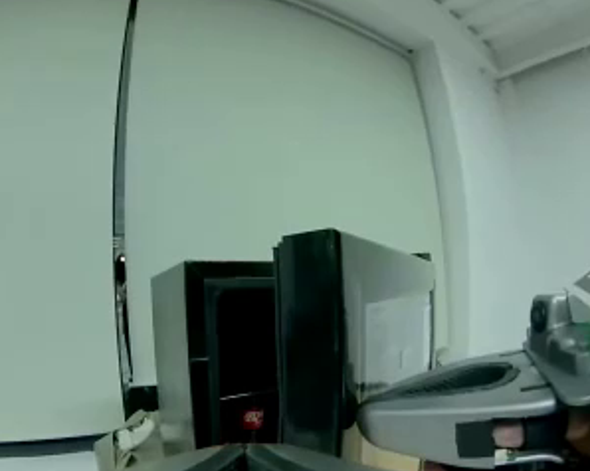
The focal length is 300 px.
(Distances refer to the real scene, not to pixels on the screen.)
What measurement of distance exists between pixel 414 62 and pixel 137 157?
1959 millimetres

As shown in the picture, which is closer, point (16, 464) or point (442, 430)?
point (442, 430)

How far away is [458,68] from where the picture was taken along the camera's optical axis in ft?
6.69

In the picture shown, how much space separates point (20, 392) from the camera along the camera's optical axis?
2.074 ft

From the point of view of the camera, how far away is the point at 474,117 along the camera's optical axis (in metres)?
2.00

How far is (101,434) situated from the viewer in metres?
0.76

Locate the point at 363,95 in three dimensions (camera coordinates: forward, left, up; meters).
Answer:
(1.680, -0.390, 0.783)

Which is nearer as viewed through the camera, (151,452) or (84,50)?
(151,452)

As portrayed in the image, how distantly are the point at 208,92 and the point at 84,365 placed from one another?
1174 millimetres

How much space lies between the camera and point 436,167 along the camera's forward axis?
6.176 ft

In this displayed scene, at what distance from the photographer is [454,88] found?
75.64 inches

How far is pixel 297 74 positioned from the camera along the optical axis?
4.808 ft

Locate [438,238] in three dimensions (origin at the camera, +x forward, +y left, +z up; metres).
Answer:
(1.813, -0.875, 0.003)

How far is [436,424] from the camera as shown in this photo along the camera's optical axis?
0.402 ft

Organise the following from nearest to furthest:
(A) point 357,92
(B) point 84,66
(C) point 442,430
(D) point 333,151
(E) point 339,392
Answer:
(C) point 442,430 < (E) point 339,392 < (B) point 84,66 < (D) point 333,151 < (A) point 357,92

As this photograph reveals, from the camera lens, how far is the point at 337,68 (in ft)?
5.32

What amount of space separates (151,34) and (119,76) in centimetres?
28.0

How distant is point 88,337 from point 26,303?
0.779ft

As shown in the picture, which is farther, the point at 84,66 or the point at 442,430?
the point at 84,66

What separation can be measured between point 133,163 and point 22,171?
0.39 metres

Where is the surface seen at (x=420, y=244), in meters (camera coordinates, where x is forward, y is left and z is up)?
(1.713, -0.719, -0.035)

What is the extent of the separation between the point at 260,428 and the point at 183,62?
1371 millimetres

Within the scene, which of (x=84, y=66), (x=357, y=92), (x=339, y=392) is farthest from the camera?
(x=357, y=92)
